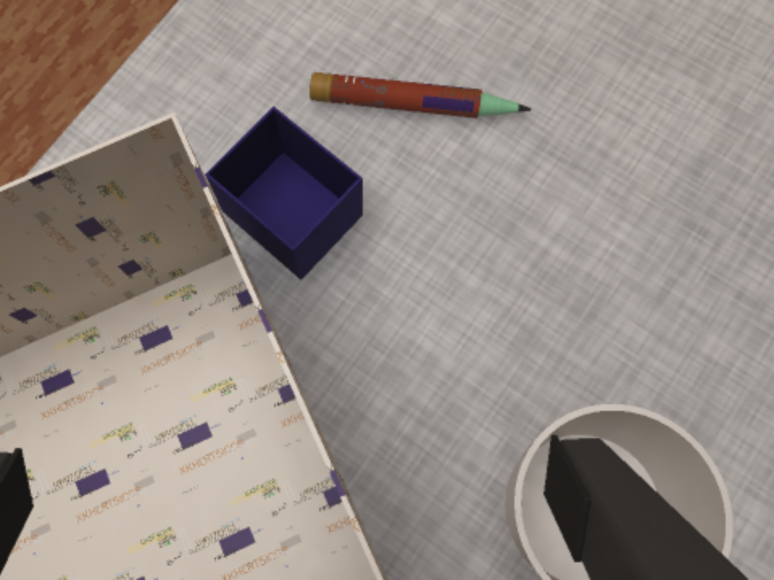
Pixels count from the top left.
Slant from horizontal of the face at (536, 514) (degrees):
0
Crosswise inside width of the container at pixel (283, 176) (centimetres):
5.1
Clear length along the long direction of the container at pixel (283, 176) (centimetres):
6.2
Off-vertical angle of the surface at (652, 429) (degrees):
6
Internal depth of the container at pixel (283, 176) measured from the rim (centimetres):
5.3
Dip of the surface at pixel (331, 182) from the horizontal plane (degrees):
89
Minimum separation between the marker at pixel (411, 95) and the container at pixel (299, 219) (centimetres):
3.5
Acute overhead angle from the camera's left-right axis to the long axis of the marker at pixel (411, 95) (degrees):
7
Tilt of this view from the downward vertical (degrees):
16
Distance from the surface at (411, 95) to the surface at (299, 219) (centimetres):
10.1
